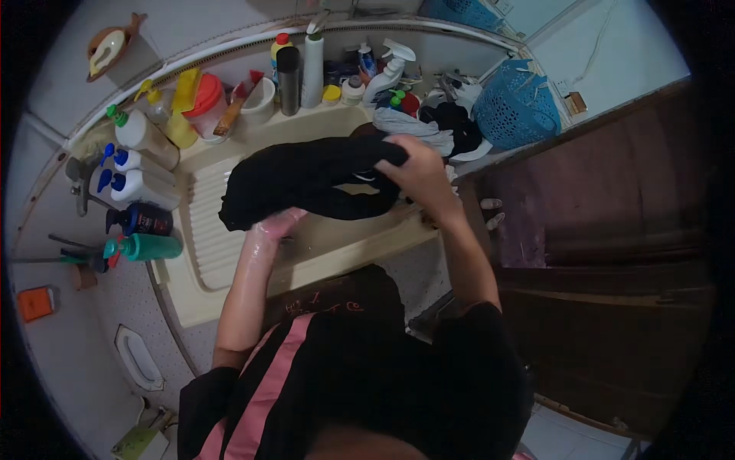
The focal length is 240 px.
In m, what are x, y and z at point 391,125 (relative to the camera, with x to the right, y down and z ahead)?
(0.069, -0.249, 0.549)

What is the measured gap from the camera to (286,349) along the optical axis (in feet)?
0.841

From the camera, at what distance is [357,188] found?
1.253ft

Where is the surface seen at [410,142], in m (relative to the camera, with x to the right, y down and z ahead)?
(0.061, -0.108, 0.287)

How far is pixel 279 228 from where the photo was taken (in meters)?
0.362

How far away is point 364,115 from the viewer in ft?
2.180

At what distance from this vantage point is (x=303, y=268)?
0.552 meters

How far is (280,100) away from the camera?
1.768 feet

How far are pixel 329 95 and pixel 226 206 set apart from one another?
0.451 metres

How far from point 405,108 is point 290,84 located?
0.353m

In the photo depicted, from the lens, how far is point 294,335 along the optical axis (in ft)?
0.936

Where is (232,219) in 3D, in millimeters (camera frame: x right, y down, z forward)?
(-219, -9, 350)

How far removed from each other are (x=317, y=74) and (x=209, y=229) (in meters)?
0.492

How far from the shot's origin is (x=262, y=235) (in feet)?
1.148

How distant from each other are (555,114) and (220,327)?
123.9 cm

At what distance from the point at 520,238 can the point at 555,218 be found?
0.642 meters

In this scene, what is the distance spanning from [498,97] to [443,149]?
336 mm

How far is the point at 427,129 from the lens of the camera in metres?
0.572
